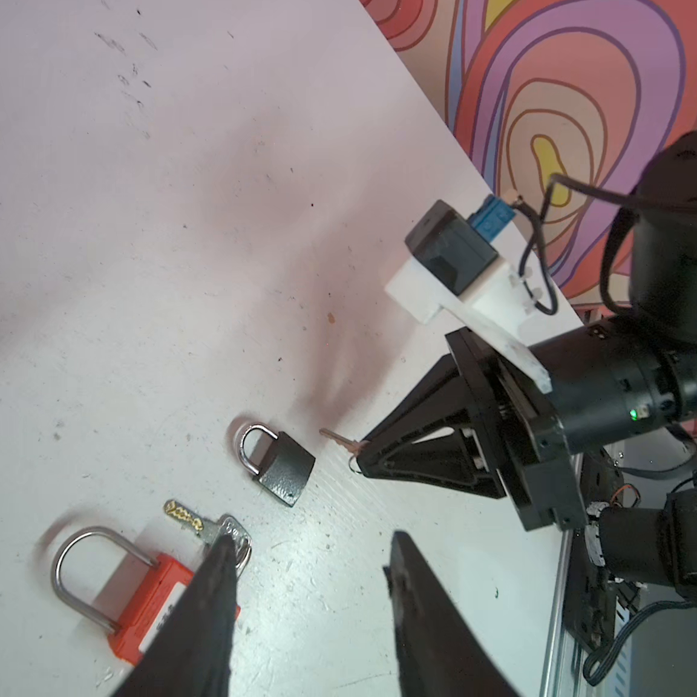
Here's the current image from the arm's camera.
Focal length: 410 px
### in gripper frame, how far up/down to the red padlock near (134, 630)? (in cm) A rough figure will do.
Shift 10 cm down.

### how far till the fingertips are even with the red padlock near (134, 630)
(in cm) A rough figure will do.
Approx. 4 cm.

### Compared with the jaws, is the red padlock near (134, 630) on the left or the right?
I'm going with left.

